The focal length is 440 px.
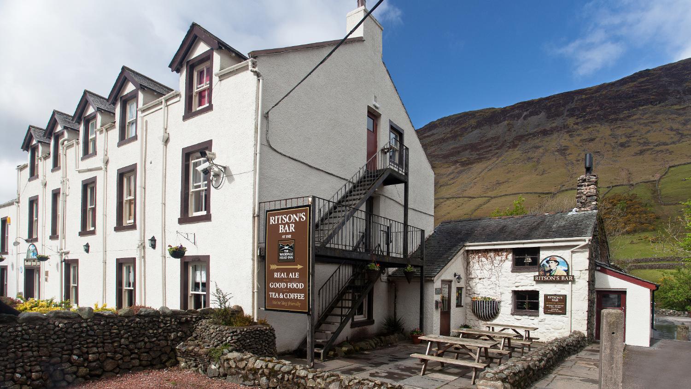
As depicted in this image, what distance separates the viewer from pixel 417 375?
9656 millimetres

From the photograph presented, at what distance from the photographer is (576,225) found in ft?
52.2

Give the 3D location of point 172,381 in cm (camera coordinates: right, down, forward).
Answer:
(-336, 364, 851)

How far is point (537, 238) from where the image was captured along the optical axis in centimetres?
1577

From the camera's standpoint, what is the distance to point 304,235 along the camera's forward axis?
923 centimetres

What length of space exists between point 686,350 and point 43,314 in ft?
59.8

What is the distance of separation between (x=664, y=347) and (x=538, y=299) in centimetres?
421

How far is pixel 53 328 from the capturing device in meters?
8.12

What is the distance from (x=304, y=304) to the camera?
9.07 metres

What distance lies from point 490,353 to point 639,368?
12.6 feet

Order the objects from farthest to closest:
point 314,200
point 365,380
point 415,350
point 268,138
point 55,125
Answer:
1. point 55,125
2. point 415,350
3. point 268,138
4. point 314,200
5. point 365,380

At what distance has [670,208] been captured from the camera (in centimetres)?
6769

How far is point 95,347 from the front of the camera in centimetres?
855

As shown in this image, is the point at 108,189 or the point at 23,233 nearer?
the point at 108,189

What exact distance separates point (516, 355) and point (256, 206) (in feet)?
27.2

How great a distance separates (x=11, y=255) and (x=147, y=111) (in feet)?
44.3

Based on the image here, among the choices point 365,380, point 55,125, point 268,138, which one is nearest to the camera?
point 365,380

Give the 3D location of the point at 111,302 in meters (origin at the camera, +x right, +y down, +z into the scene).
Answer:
(-7.60, 3.48, 14.20)

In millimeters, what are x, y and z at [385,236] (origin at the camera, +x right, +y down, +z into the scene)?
(1436, 1493, 15578)

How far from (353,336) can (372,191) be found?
4630 millimetres

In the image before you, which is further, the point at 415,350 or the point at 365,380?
the point at 415,350

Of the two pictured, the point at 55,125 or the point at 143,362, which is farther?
the point at 55,125

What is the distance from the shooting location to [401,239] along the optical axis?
16656 mm
